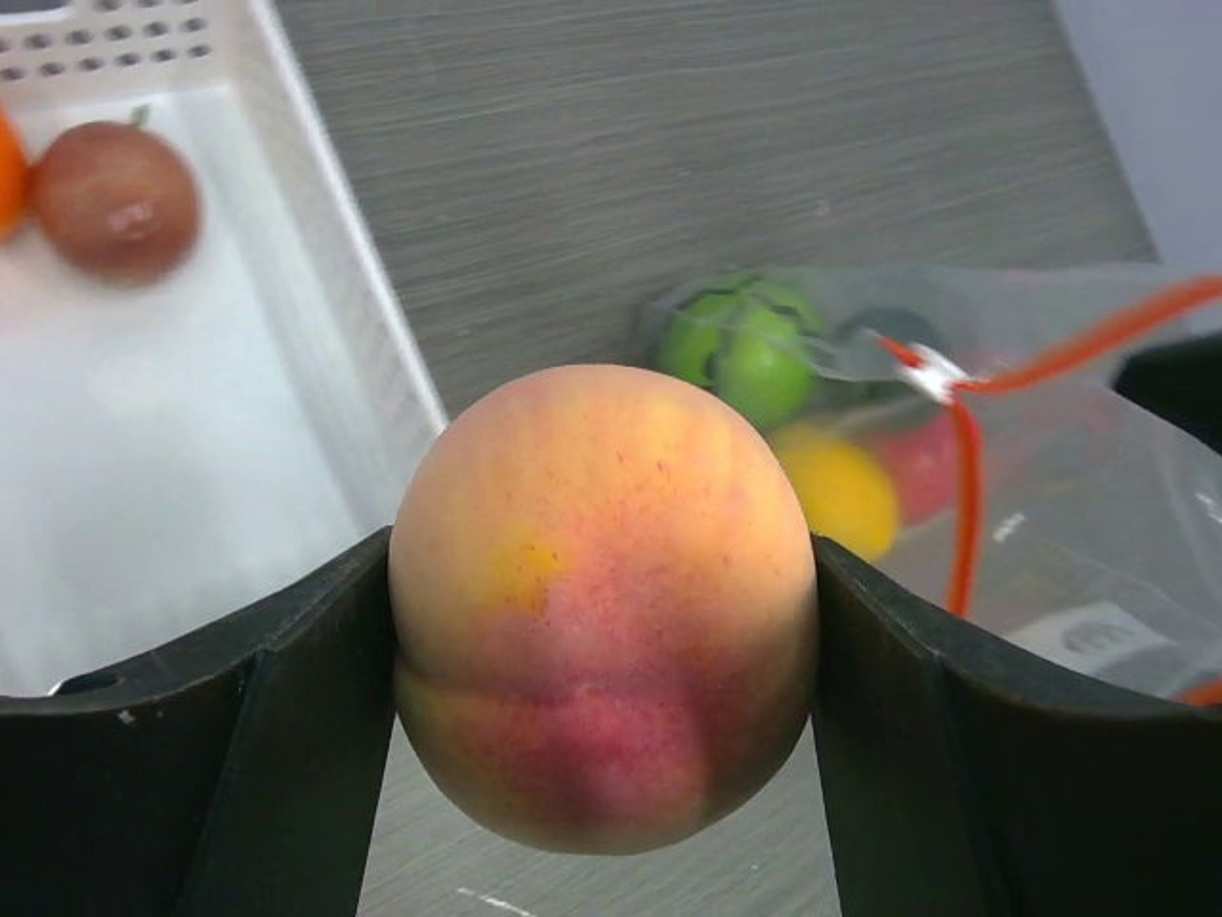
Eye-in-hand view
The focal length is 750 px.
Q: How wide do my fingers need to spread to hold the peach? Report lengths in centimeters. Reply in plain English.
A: 6.6 centimetres or so.
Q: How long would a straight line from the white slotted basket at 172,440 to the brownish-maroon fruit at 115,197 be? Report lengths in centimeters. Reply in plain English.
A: About 10.1 centimetres, straight-line.
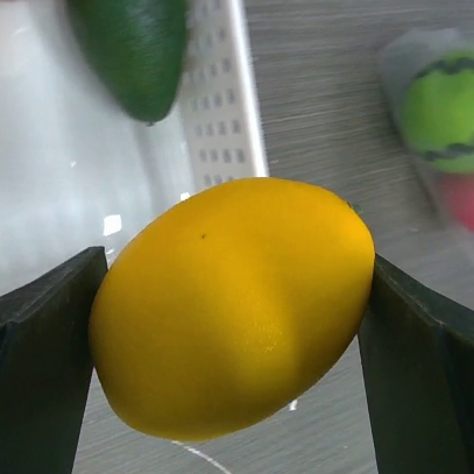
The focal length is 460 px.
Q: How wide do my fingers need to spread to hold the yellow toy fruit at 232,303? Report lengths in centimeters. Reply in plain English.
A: 5.6 centimetres or so.
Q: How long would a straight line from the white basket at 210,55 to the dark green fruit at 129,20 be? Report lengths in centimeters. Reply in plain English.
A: About 4.3 centimetres, straight-line.
